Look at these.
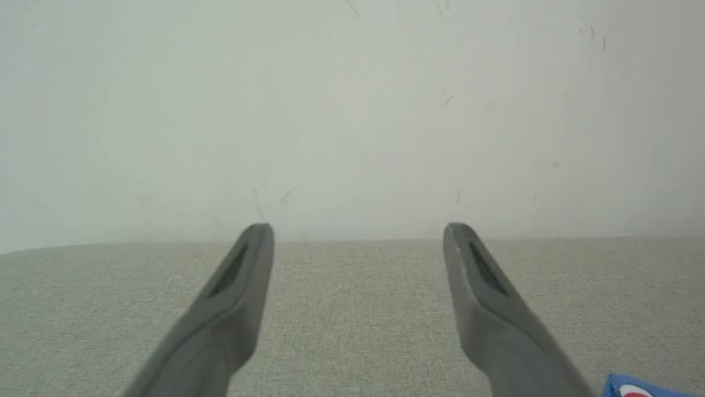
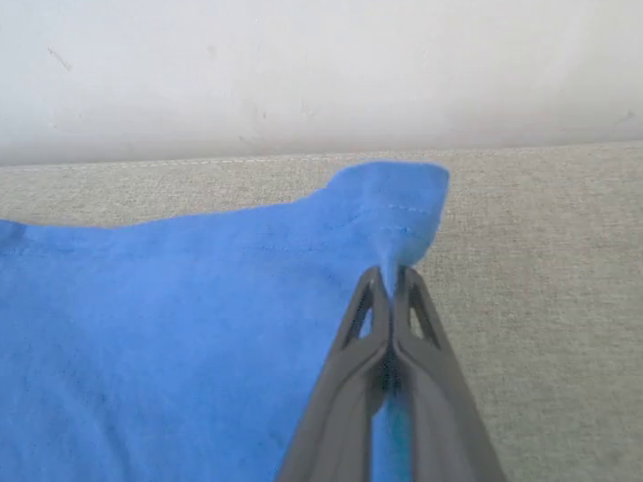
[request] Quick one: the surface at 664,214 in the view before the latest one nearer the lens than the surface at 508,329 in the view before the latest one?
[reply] no
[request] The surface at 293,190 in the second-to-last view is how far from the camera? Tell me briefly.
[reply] 22.9 in.
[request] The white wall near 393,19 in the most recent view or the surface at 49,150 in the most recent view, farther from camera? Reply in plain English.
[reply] The surface at 49,150 in the most recent view, by depth.
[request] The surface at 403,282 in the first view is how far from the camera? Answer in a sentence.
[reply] The surface at 403,282 in the first view sits about 15.1 in away.
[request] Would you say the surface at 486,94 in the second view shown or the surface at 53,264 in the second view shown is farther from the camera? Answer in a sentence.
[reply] The surface at 486,94 in the second view shown is further.
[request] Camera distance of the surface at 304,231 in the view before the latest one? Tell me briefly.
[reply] About 24.0 in.
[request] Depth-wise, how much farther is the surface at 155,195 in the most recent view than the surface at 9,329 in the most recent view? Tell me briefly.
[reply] Roughly 1.7 in farther from the camera.
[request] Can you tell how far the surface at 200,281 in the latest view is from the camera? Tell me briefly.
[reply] Close to 8.6 in.
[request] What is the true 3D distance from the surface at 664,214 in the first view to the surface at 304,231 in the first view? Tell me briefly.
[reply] Estimated: 20.2 in.
